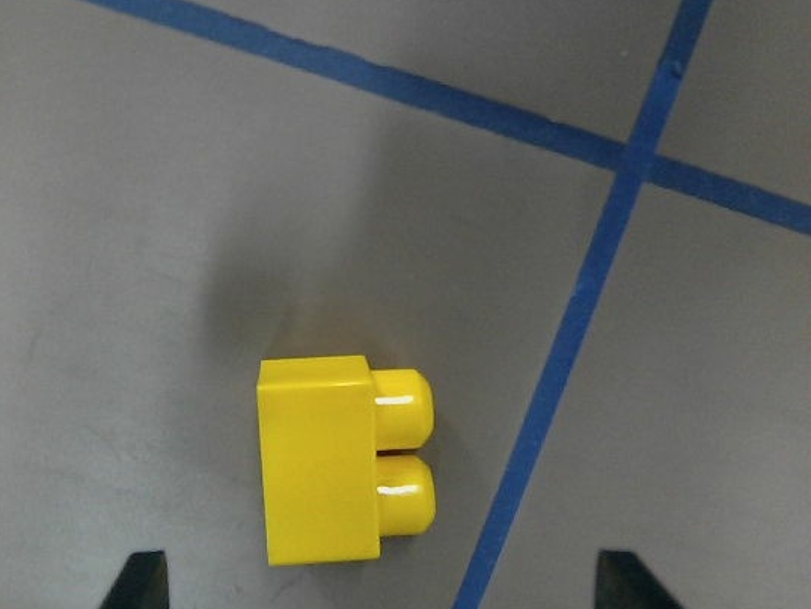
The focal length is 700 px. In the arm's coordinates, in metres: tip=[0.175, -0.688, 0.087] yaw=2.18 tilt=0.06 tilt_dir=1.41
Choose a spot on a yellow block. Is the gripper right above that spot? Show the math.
Yellow block: at (330, 412)
Spot straight below the gripper: (364, 458)
Gap right in the image ≈ -0.010 m
Gap up in the image ≈ 0.015 m
Image right, in the arm's axes = (cos(yaw), sin(yaw)) = (cos(2.18), sin(2.18)) = (-0.572, 0.820)
Image up, in the arm's axes = (-sin(yaw), cos(yaw)) = (-0.820, -0.572)
Move = gap right × image right + gap up × image up = -0.010 × (-0.572, 0.820) + 0.015 × (-0.820, -0.572) = (-0.007, -0.017) m
Target = tip + move = (0.175, -0.688) + (-0.007, -0.017) = (0.168, -0.705) m
Distance to move = √((-0.007)² + (-0.017)²) = 0.018 m
Lined up (within 0.02 m)? 0.018 < 0.02, so yes
